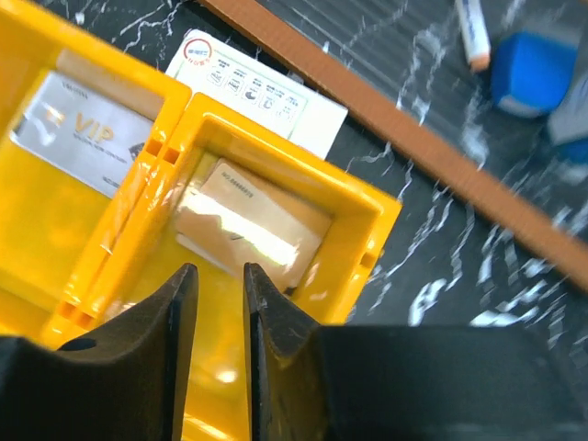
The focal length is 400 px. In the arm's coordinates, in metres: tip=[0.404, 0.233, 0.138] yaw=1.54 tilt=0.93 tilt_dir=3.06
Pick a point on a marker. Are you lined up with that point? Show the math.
Marker: pixel (480, 37)
Spot straight below the gripper: (212, 261)
Offset right in the picture ≈ 0.176 m
Offset up in the picture ≈ 0.145 m
Picture right, in the arm's axes = (cos(yaw), sin(yaw)) = (cos(1.54), sin(1.54)) = (0.031, 1.000)
Picture up, in the arm's axes = (-sin(yaw), cos(yaw)) = (-1.000, 0.031)
Move = offset right × picture right + offset up × picture up = 0.176 × (0.031, 1.000) + 0.145 × (-1.000, 0.031) = (-0.140, 0.180) m
Goal = tip + move = (0.404, 0.233) + (-0.140, 0.180) = (0.264, 0.413) m
Length of the move = √((-0.140)² + 0.180²) = 0.228 m
Lined up (within 0.02 m)? 0.228 ≥ 0.02, so no
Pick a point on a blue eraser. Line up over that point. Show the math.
Blue eraser: pixel (534, 62)
Spot straight below the gripper: (212, 261)
Offset right in the picture ≈ 0.205 m
Offset up in the picture ≈ 0.126 m
Picture right, in the arm's axes = (cos(yaw), sin(yaw)) = (cos(1.54), sin(1.54)) = (0.031, 1.000)
Picture up, in the arm's axes = (-sin(yaw), cos(yaw)) = (-1.000, 0.031)
Move = offset right × picture right + offset up × picture up = 0.205 × (0.031, 1.000) + 0.126 × (-1.000, 0.031) = (-0.120, 0.209) m
Goal = tip + move = (0.404, 0.233) + (-0.120, 0.209) = (0.284, 0.442) m
Length of the move = √((-0.120)² + 0.209²) = 0.241 m
Lined up already (within 0.02 m)? 0.241 ≥ 0.02, so no
